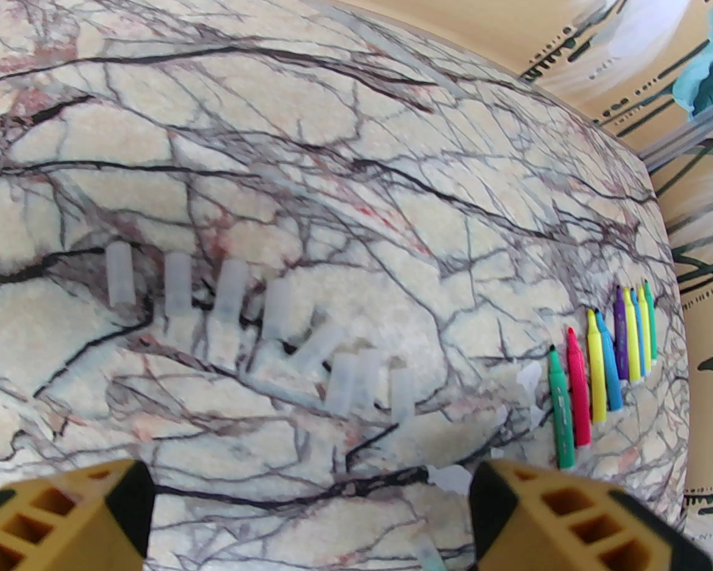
1. How far from the camera would you say point x=352, y=230 is?
11 inches
2. I need to know if point x=373, y=365 is closer than 22 inches to the camera. Answer yes or no.
Yes
3. Of point x=58, y=494 and the pens near x=609, y=361, which lies nearer to the camera?
Point x=58, y=494
4. Check whether point x=298, y=18 lies at a greater depth than point x=275, y=397. Answer yes or no.
Yes
5. what is distance between the pens near x=609, y=361 and point x=493, y=9
17 inches
6. Could you estimate how far point x=131, y=143 is from the camera?
9 inches
7. Estimate the distance that separates point x=298, y=18 and point x=352, y=230.
9 inches
8. How far off is point x=493, y=9 from whoever took this picture?
15 inches
